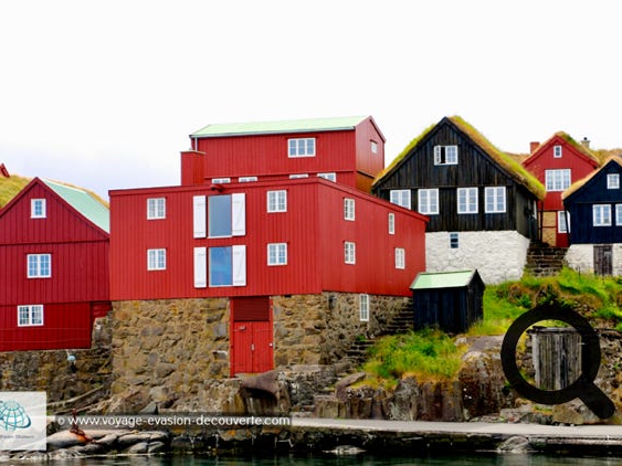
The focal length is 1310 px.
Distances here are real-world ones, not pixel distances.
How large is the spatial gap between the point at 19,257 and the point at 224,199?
39.7 feet

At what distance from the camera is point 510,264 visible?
184 feet

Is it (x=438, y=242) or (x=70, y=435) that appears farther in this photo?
(x=438, y=242)

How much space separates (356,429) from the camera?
4044cm

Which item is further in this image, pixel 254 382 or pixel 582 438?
pixel 254 382

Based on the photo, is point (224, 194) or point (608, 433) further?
point (224, 194)

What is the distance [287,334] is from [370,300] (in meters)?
4.83

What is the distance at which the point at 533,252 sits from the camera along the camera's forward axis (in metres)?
58.7

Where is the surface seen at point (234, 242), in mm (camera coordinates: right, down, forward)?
(-2785, 343, 47689)

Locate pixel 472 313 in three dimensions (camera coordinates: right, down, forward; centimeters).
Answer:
(607, 301, 4909)

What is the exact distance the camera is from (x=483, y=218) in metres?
57.0

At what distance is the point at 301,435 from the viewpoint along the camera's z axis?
1619 inches

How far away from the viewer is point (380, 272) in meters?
50.9

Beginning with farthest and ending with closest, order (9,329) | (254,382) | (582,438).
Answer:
(9,329) → (254,382) → (582,438)

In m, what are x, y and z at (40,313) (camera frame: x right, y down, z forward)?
(-11.38, 3.37, 54.88)

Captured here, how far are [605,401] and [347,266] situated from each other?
1110 cm

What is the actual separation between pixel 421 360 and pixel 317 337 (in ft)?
12.7

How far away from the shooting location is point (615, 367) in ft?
144

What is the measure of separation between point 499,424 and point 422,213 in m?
17.2

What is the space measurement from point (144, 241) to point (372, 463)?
15.3 metres

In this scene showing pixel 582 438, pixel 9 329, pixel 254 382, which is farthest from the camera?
pixel 9 329

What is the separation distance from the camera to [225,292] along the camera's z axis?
47533 millimetres

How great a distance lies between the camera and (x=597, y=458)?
123ft
